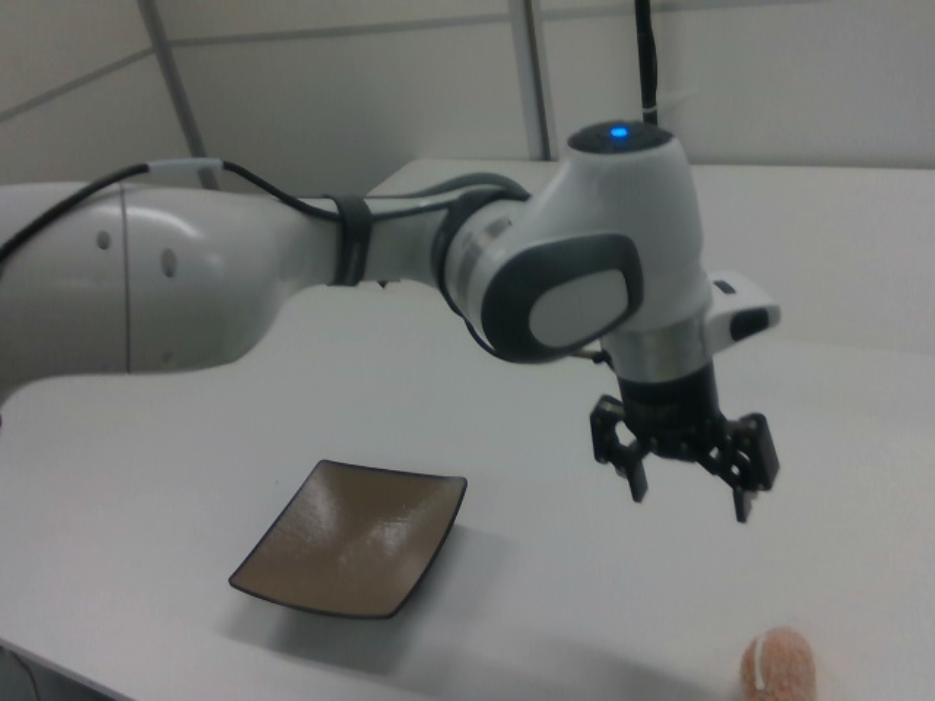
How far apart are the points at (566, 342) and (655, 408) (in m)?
0.131
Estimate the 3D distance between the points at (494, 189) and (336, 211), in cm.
11.6
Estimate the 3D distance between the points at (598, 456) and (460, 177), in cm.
27.4
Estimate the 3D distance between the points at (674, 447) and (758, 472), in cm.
6.8
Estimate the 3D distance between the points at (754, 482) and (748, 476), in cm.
0.8
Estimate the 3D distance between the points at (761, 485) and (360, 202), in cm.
37.9
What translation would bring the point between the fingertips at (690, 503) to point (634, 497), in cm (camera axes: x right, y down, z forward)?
-4.5, -0.3, 1.5
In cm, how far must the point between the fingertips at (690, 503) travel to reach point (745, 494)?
6.2
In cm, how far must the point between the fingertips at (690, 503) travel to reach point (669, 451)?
7.0
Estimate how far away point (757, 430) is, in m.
0.680
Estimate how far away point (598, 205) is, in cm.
56.6
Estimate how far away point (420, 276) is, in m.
0.668
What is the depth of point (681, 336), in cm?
62.5
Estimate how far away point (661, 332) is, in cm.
62.1
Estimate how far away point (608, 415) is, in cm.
74.7
